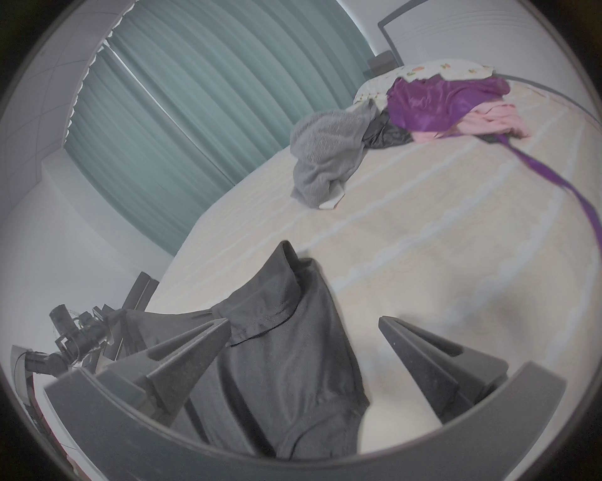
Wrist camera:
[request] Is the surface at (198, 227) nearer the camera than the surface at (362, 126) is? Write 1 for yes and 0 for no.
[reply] 0
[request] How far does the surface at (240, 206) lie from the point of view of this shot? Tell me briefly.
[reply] Roughly 60.1 cm.
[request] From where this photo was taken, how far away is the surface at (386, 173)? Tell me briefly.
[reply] It's 22.8 cm away.
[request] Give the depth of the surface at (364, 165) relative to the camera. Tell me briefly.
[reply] Approximately 28.1 cm.
